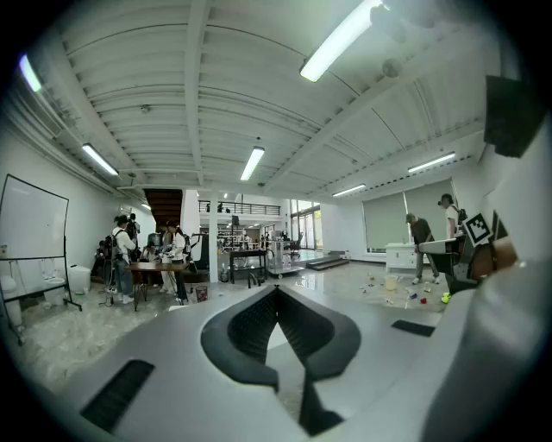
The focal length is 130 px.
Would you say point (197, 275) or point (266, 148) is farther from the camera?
point (197, 275)

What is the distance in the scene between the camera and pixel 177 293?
2.052 metres

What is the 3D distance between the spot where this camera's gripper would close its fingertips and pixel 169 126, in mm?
2603

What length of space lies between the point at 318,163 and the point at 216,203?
9.620ft

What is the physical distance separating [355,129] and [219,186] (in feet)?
11.842

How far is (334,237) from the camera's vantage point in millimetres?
5910

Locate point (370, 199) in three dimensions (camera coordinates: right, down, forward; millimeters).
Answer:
(3964, -864, 4646)

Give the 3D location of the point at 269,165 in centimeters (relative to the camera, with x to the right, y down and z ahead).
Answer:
(-12.2, -132.0, 295.5)

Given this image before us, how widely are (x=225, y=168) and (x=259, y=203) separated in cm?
302.3

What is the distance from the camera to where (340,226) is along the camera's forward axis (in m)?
5.661

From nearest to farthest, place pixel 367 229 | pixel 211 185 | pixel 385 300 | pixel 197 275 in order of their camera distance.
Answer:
pixel 385 300, pixel 197 275, pixel 211 185, pixel 367 229

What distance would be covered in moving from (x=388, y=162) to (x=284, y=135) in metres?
2.477

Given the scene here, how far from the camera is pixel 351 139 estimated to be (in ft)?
6.326

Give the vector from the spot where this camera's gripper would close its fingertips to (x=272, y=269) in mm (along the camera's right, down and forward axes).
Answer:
(-60, 1453, 3727)

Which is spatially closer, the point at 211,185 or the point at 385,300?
the point at 385,300

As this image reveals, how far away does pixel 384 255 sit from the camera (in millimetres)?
3960

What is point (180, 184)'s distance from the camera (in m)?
3.117

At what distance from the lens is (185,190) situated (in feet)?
11.154

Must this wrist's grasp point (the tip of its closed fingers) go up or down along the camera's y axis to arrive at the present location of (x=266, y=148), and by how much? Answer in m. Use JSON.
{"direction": "up", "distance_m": 1.443}

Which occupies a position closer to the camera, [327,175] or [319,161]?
[319,161]

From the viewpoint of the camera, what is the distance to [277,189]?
4.540 metres

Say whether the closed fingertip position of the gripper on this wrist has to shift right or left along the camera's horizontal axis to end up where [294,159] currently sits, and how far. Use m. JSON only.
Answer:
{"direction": "right", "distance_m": 0.401}

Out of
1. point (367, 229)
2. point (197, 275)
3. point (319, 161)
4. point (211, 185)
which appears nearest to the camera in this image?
point (319, 161)

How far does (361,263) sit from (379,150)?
4.169 metres

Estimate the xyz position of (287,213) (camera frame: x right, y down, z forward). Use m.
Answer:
(0.613, -0.333, 6.112)

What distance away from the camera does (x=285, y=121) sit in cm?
165.8

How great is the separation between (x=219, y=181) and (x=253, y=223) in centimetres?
266.9
